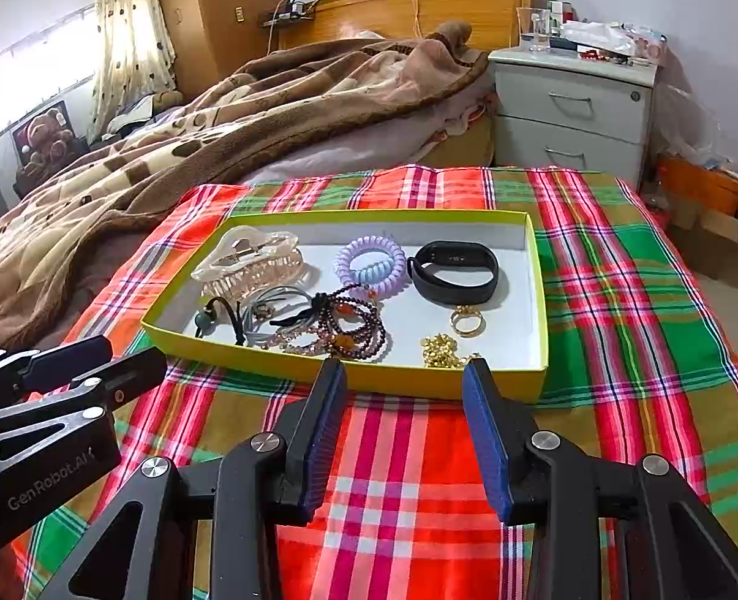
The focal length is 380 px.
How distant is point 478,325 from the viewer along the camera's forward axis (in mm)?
237

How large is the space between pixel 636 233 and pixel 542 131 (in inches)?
24.69

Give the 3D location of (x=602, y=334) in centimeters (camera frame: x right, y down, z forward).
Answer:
(14.9, 2.5, 20.8)

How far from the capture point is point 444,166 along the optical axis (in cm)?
82.2

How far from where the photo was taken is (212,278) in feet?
0.880

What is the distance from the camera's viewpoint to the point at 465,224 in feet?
0.948

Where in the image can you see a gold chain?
(446, 344)

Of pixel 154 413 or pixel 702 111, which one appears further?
pixel 702 111

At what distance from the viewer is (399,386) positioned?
0.660ft

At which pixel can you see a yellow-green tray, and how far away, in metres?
(378, 380), 0.201 metres

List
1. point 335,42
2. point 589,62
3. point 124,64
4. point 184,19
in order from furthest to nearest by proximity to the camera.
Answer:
point 124,64, point 184,19, point 335,42, point 589,62

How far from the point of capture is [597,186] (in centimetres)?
34.4

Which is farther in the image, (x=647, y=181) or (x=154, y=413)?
(x=647, y=181)

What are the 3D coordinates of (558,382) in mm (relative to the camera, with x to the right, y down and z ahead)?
(108, 50, 196)

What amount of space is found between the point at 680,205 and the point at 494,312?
3.172 feet

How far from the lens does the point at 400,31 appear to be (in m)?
1.232

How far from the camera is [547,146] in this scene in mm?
780

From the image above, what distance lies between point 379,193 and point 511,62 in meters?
0.630

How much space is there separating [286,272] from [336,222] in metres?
0.063
